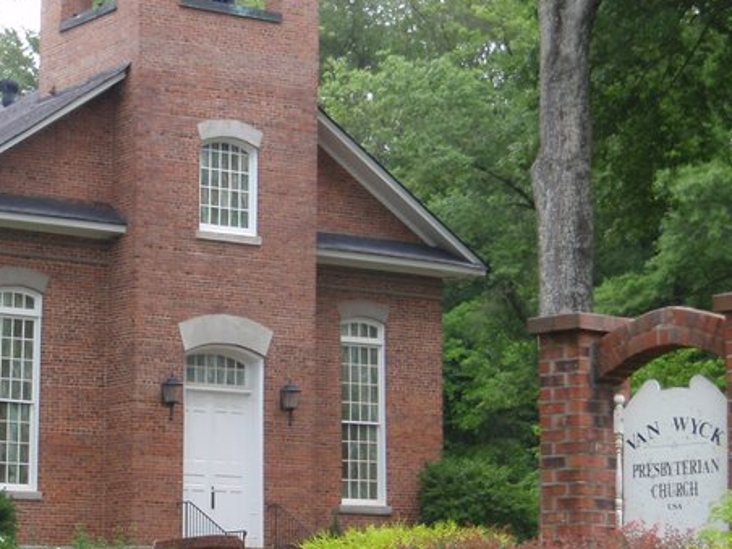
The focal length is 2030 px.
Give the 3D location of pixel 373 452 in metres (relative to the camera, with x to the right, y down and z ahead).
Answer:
(0.11, 2.71, 30.97)

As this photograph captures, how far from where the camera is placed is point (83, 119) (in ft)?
94.2

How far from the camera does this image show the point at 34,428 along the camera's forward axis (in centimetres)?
2791

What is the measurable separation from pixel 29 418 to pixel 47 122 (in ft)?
13.5

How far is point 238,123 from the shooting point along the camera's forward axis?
29.1 meters

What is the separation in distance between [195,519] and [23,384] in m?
3.03

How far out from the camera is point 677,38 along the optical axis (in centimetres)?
2678

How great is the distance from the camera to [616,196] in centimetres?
2927

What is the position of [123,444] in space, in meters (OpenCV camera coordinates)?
(-3.34, 2.35, 28.00)

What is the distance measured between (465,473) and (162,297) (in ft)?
19.4

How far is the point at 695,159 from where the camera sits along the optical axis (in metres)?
29.3

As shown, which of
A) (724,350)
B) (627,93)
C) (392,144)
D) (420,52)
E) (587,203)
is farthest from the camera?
(420,52)

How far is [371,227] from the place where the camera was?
31668 mm

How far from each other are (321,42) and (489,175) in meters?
17.3

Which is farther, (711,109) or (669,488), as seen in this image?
(711,109)

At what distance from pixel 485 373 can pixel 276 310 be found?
44.3 ft

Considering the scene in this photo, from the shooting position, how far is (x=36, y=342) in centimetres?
2812

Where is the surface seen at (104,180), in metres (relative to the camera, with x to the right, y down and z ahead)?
(-3.73, -1.34, 28.84)

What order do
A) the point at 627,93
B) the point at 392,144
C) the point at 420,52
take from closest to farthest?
the point at 627,93, the point at 392,144, the point at 420,52

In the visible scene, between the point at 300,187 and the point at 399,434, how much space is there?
427 centimetres

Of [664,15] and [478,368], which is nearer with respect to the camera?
[664,15]

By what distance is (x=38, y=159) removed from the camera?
2829 cm
